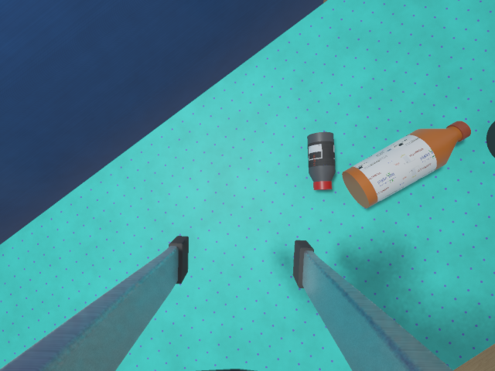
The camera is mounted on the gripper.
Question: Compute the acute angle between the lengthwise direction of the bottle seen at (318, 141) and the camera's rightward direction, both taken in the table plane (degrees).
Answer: 89

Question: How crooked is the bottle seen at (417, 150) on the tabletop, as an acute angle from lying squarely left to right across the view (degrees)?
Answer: 30

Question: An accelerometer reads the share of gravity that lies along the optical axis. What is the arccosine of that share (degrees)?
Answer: 7

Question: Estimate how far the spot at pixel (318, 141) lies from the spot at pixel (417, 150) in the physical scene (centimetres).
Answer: 14.0

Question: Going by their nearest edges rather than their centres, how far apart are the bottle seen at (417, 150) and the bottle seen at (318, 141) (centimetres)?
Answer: 1.1

